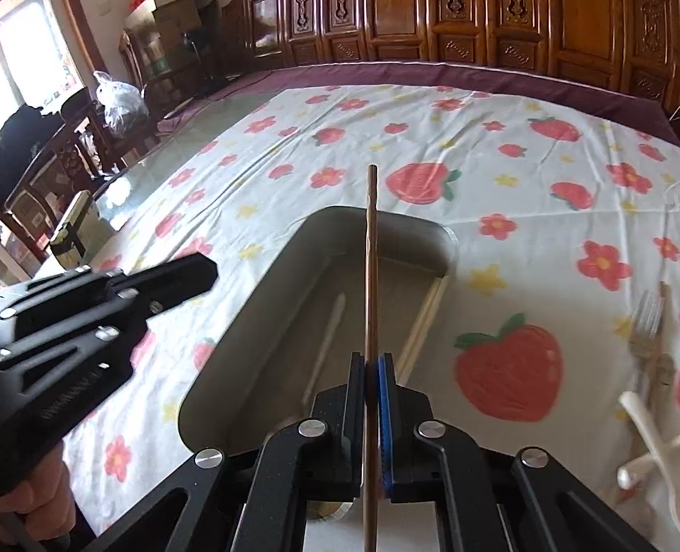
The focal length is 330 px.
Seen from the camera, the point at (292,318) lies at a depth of 0.27 m.
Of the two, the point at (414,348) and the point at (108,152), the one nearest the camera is the point at (414,348).
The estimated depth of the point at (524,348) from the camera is 0.20 m.
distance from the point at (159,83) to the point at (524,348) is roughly 1.86 m
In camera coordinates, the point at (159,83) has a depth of 1.31 m.
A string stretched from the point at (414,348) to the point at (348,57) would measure 1.38 m.
